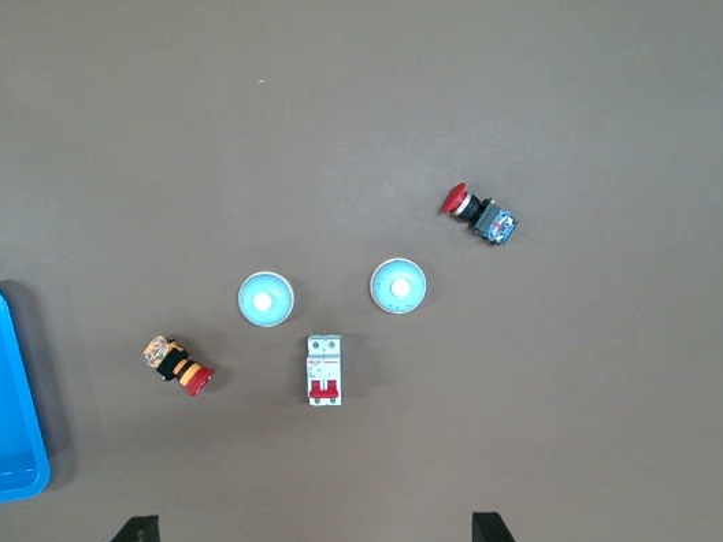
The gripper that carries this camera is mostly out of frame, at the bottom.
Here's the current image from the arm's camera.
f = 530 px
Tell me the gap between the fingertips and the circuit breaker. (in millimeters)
About 410 mm from the circuit breaker.

